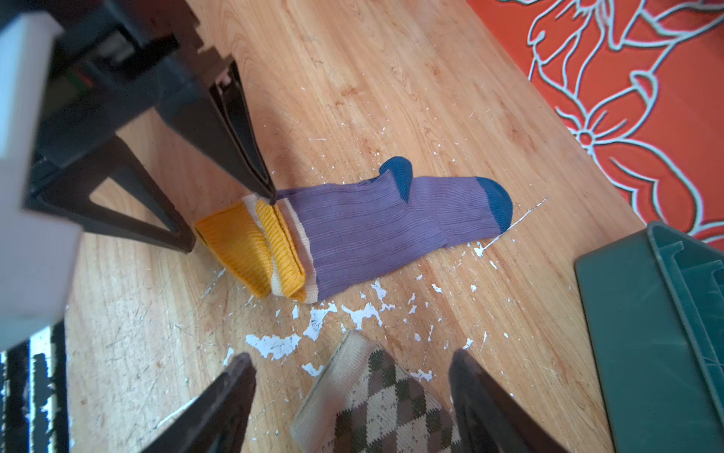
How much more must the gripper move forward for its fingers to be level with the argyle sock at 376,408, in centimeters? Projected onto the approach axis, the distance from the fingertips to the argyle sock at 376,408 comes to 4.4 centimeters.
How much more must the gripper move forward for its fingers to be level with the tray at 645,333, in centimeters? Projected onto the approach axis, the distance from the fingertips to the tray at 645,333 comes to 10.0 centimeters.
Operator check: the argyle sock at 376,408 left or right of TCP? From the hand's current position, the argyle sock at 376,408 is to the right.
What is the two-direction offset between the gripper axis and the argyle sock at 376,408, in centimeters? Aligning the claw with the argyle sock at 376,408 in the gripper's frame takes 1.8 centimeters to the right and 10.9 centimeters down.
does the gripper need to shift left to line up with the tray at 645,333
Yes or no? no
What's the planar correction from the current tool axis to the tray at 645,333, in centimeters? To center the tray at 645,333 on the tool axis, the gripper moves 27.2 centimeters to the right and 10.6 centimeters down.
